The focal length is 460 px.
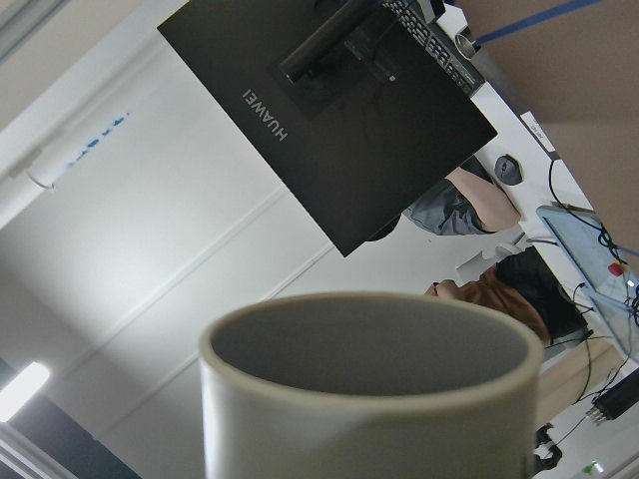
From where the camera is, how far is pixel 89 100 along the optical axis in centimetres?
232.9

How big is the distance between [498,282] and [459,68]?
1.104 metres

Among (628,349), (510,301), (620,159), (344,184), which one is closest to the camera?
(620,159)

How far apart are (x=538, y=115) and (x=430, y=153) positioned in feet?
0.586

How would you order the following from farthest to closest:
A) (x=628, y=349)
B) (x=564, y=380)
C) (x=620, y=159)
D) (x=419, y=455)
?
(x=564, y=380) → (x=628, y=349) → (x=620, y=159) → (x=419, y=455)

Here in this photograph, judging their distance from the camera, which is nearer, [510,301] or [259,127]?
[259,127]

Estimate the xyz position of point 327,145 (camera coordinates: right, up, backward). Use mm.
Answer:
(14, 162, -805)

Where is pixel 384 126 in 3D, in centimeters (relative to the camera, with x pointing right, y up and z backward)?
(11.3, 19.4, -79.9)

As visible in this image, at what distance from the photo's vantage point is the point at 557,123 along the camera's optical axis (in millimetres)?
641

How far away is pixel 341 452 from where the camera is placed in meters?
0.085

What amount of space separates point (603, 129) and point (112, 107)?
2.353 m

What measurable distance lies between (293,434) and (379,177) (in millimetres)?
731

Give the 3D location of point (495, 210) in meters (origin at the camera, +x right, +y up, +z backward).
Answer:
(0.543, 0.086, -1.423)

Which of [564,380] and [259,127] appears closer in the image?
[259,127]

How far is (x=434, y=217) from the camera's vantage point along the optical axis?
1580 mm

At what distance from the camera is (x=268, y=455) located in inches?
3.56

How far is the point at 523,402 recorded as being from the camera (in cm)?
9.8

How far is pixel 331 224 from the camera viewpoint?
2.631ft

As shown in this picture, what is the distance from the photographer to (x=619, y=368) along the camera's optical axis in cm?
140.2

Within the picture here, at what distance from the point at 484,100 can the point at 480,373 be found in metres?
1.068

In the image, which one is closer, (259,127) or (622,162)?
(622,162)

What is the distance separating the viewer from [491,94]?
1.028m

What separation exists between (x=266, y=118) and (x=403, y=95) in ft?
0.800
